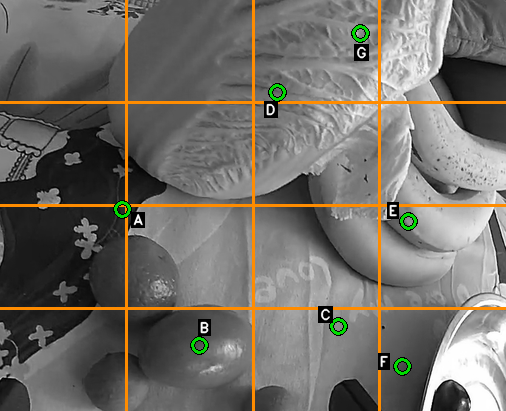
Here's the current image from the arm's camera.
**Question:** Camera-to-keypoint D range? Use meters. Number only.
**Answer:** 0.129

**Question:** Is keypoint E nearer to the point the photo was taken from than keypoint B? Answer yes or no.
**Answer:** No.

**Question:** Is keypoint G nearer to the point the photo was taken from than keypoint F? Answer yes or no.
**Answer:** Yes.

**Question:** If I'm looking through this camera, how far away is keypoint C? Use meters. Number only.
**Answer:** 0.206

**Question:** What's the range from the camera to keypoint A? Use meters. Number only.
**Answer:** 0.188

